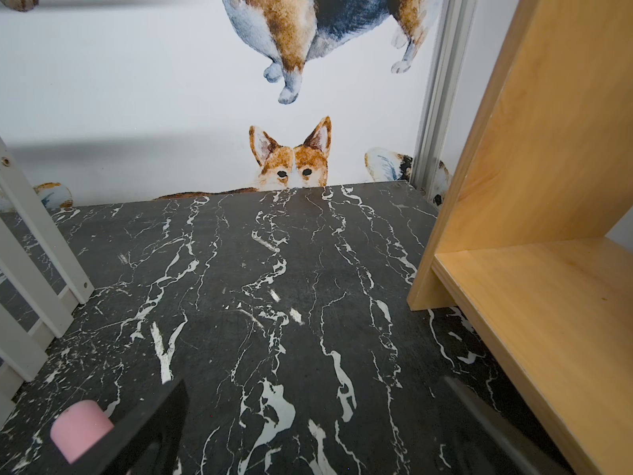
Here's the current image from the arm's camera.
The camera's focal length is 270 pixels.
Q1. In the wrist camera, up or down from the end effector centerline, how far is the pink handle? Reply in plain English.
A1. Offset is 84 millimetres down.

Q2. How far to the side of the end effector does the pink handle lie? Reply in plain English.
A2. Estimate: 150 millimetres to the left.

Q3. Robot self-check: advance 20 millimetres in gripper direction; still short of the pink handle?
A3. yes

